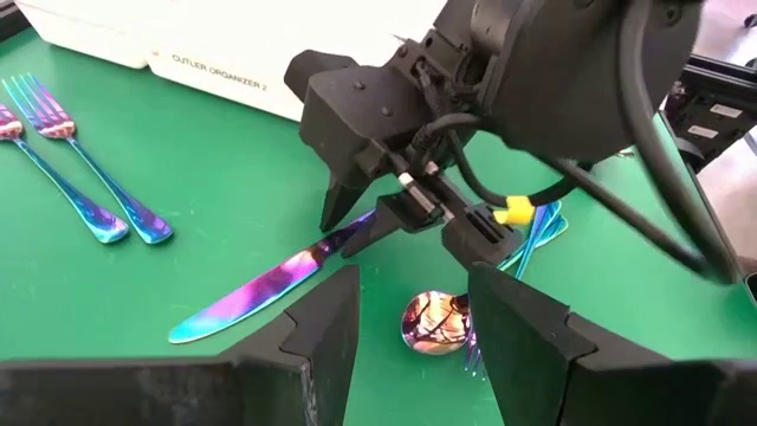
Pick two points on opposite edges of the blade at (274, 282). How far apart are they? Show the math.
True size ~ 2.1 cm
Edges: (268, 271), (282, 296)
Size in the image = sqrt((282 - 268)**2 + (296 - 271)**2) = 29 px
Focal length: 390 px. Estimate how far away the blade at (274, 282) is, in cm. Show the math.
Depth = focal length * true size / size in the image = 390 * 2.1 / 29 = 28.2 cm
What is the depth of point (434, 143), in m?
0.198
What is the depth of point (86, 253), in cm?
25.8
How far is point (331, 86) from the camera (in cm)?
18.7
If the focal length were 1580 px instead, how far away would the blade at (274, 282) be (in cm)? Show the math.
Depth = focal length * true size / size in the image = 1580 * 2.1 / 29 = 114.4 cm
